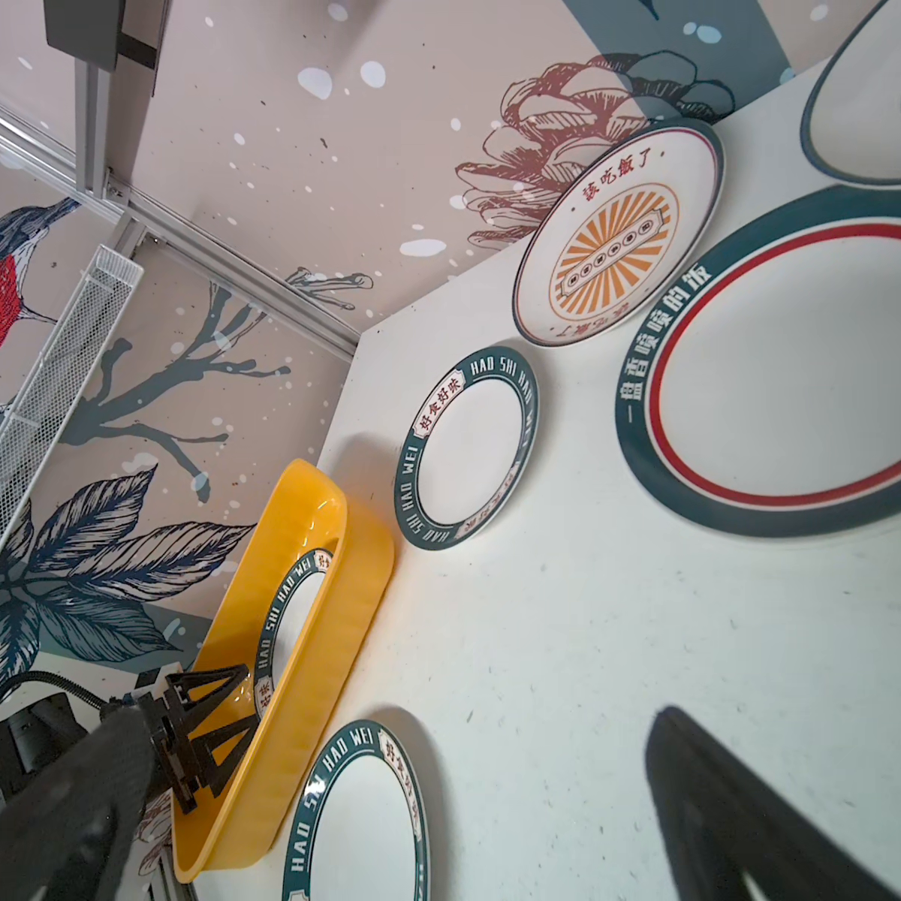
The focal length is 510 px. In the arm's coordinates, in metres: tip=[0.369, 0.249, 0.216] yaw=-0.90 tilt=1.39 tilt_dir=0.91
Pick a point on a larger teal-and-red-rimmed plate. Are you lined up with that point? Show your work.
Larger teal-and-red-rimmed plate: pixel (835, 366)
Spot straight below the gripper: (836, 855)
Gap right in the picture ≈ 0.098 m
Gap up in the picture ≈ 0.161 m
Picture right, in the arm's axes = (cos(yaw), sin(yaw)) = (cos(-0.90), sin(-0.90)) = (0.622, -0.783)
Picture up, in the arm's axes = (-sin(yaw), cos(yaw)) = (0.783, 0.622)
Move = gap right × picture right + gap up × picture up = 0.098 × (0.622, -0.783) + 0.161 × (0.783, 0.622) = (0.187, 0.023) m
Target = tip + move = (0.369, 0.249) + (0.187, 0.023) = (0.556, 0.272) m
Distance to move = √(0.187² + 0.023²) = 0.188 m
Lined up (within 0.02 m)? 0.188 ≥ 0.02, so no
